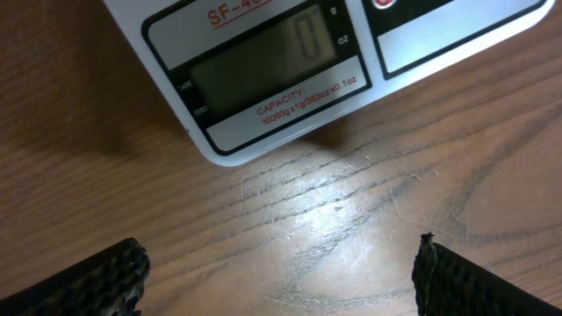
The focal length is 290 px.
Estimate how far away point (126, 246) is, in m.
0.088
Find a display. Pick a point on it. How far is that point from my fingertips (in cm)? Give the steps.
Where the fingertips would meet: pixel (280, 259), depth ~ 9.5 cm
Display: pixel (258, 66), depth ~ 10.5 cm
Forward = object depth - fingertip depth = 10.5 - 9.5 = 1.0 cm
Right of the fingertips ~ -0.8 cm
Down from the fingertips ~ -6.8 cm
Straight-line distance = sqrt(forward**2 + right**2 + down**2) = sqrt(1.0**2 + (-0.8)**2 + (-6.8)**2) = 6.9 cm
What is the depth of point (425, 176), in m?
0.145
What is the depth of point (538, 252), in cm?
16.5
